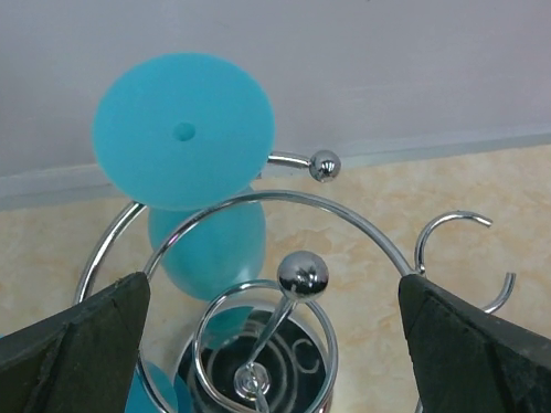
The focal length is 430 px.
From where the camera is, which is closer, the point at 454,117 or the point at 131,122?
the point at 131,122

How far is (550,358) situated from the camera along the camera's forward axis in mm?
76

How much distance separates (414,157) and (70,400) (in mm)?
465

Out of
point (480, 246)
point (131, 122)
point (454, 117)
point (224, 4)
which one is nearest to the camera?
point (131, 122)

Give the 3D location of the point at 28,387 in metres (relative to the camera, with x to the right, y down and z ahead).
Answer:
(-0.045, 0.033, 0.076)

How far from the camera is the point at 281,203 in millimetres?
457

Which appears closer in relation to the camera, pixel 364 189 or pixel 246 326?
pixel 246 326

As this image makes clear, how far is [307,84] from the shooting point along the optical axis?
1.311ft

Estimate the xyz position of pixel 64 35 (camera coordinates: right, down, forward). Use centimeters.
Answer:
(-14.9, -12.0, 30.7)

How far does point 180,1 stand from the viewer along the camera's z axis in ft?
0.985

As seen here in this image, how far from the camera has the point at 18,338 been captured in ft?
0.290

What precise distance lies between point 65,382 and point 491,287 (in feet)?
1.453

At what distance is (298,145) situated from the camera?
1.578ft

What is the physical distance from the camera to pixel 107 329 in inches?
4.41

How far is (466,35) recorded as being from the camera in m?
0.377

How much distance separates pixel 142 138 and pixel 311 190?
304mm

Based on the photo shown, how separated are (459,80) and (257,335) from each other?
314 mm

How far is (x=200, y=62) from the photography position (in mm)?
192

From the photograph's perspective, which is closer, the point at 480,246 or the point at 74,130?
the point at 74,130

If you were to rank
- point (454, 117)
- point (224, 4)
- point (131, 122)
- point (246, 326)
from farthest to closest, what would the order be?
point (454, 117)
point (246, 326)
point (224, 4)
point (131, 122)

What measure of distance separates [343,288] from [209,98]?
287 mm

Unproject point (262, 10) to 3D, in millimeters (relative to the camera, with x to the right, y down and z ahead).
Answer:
(-10, -142, 320)

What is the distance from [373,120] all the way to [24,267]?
38.2 cm
